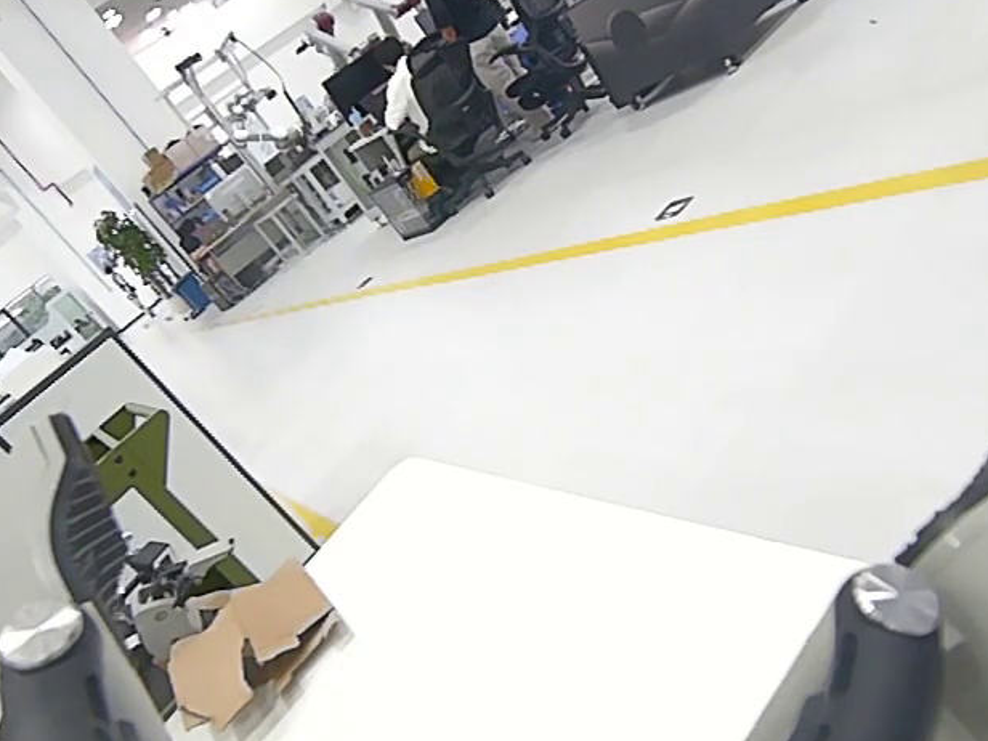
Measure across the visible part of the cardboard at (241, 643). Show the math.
Physical size ≈ 14.9 cm
Edges: (173, 688), (321, 592)
Size in pixels = √((321 - 173)² + (688 - 592)²) = 176 px
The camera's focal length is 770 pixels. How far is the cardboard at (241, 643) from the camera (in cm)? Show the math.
Depth = focal length × physical size / size in pixels = 770 × 14.9 / 176 = 65.2 cm
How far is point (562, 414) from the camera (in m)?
1.873
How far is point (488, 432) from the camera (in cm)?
198.2
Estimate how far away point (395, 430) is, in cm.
226.5
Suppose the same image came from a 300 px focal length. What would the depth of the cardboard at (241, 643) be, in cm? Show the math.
Depth = focal length × physical size / size in pixels = 300 × 14.9 / 176 = 25.4 cm
